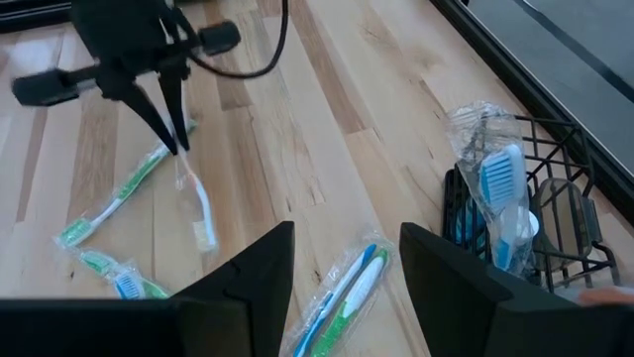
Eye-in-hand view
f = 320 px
**Question:** If we only count the gripper's forward direction, how far is the toothbrush at (335,294) from the fingertips?
**Answer:** about 12.7 cm

**Question:** From the gripper's perspective, how far above or below its aim is the toothbrush at (335,294)?
**Answer:** 13.2 cm down

**Question:** In this picture, the crinkled plastic wrap at (318,336) is left of the gripper or right?
**Answer:** left

